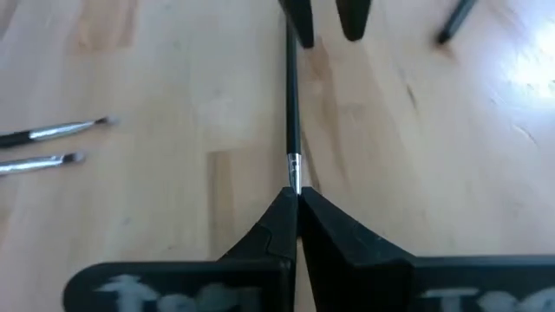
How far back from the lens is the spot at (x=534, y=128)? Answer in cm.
12.1 cm.

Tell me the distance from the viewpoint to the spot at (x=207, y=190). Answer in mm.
120 mm.

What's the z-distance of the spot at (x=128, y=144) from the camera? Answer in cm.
13.4 cm.

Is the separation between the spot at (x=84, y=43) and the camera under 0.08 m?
No.

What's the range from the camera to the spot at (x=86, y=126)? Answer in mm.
140 mm.

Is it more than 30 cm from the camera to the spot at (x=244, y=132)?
No.

